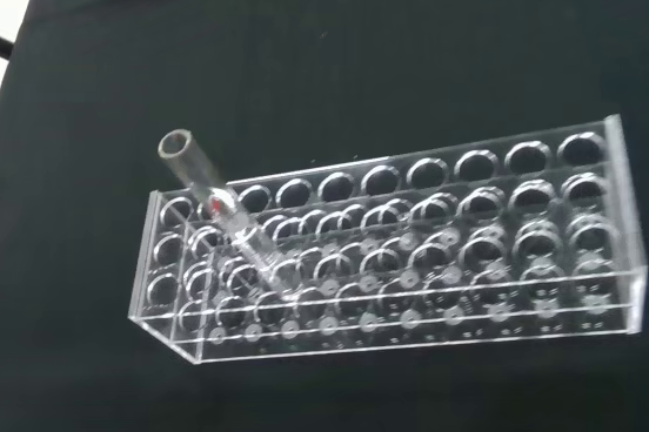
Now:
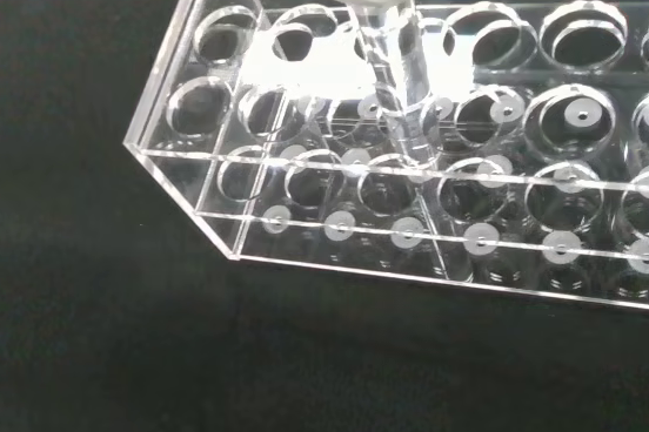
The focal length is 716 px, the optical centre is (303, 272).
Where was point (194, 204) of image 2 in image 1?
[169, 338]
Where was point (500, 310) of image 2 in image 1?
[345, 362]
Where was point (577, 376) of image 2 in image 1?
[387, 389]
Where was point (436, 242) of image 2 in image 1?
[306, 333]
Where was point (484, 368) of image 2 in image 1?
[341, 395]
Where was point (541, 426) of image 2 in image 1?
[373, 419]
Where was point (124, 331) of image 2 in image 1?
[140, 420]
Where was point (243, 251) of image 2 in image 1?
[202, 358]
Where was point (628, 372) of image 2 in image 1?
[410, 381]
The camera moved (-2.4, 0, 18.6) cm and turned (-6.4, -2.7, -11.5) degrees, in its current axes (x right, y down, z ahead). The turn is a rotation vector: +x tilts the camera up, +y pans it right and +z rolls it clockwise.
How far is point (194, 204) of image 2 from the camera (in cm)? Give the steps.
In image 1: (169, 338)
Lens distortion: small
With the camera's turn undone = (169, 338) rotated by (6.4, 2.7, 11.5) degrees = (201, 234)
Disparity in y = 234 - 204 = 30 px
Pixels from centre = 234 - 272 = -38 px
Depth = (focal length * move down - pixels from centre * move ahead) / disparity = (716 * 0 - (-38) * 18.6) / 30 = (0 - (-706.8)) / 30 = 706.8 / 30 = 23.6 cm
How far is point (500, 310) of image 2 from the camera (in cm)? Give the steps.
In image 1: (345, 362)
Lens distortion: small
With the camera's turn undone = (345, 362) rotated by (6.4, 2.7, 11.5) degrees = (368, 292)
Disparity in x = 368 - 500 = -132 px
Pixels from centre = 368 - 303 = 65 px
Depth = (focal length * move right - pixels from centre * move ahead) / disparity = (716 * (-2.4) - 65 * 18.6) / (-132) = (-1718.4 - 1209) / (-132) = -2927.4 / (-132) = 22.2 cm
